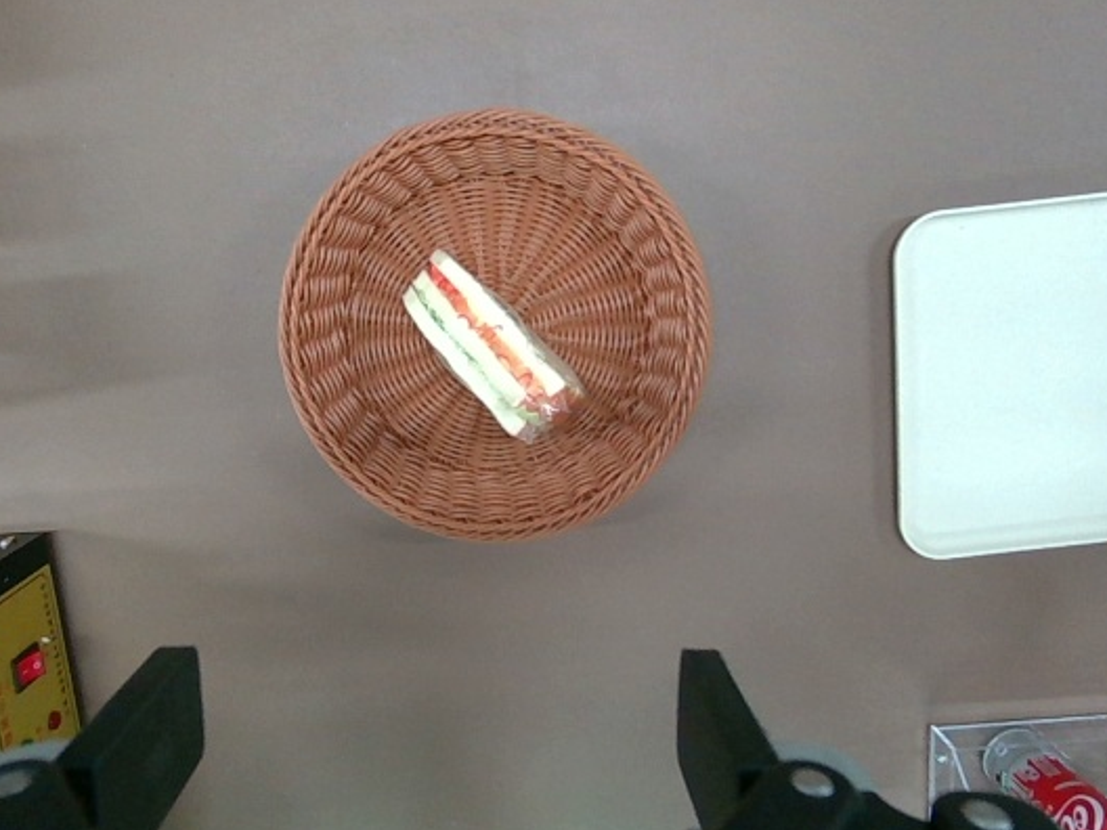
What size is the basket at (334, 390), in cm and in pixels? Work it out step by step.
Physical size ≈ 29.2 cm
Edges: (351, 486), (638, 166)
Size in pixels = sqrt((638 - 351)^2 + (486 - 166)^2) = 430 px
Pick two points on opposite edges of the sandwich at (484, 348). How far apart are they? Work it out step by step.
Physical size ≈ 5.2 cm
Edges: (457, 375), (515, 318)
Size in pixels = sqrt((515 - 457)^2 + (375 - 318)^2) = 81 px
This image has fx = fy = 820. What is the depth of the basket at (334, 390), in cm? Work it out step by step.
Depth = focal length * physical size / size in pixels = 820 * 29.2 / 430 = 55.7 cm
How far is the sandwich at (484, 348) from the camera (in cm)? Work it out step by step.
Depth = focal length * physical size / size in pixels = 820 * 5.2 / 81 = 52.6 cm
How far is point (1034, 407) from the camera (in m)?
0.609
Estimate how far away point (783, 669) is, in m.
0.652
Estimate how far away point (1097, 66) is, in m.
0.565
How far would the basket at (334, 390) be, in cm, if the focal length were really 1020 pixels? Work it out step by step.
Depth = focal length * physical size / size in pixels = 1020 * 29.2 / 430 = 69.3 cm
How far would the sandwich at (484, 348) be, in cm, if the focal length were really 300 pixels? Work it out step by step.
Depth = focal length * physical size / size in pixels = 300 * 5.2 / 81 = 19.3 cm
